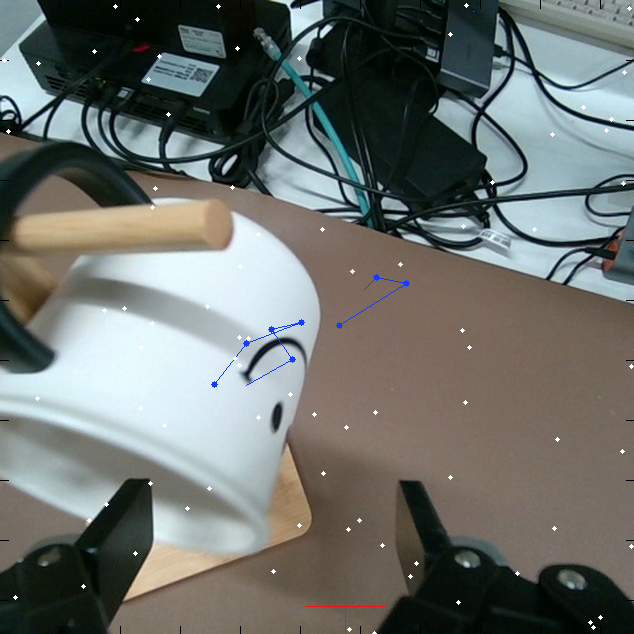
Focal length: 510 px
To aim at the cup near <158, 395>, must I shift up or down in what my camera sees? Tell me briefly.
In the picture, up.
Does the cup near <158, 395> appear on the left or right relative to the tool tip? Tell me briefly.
For the cup near <158, 395>, it's left.
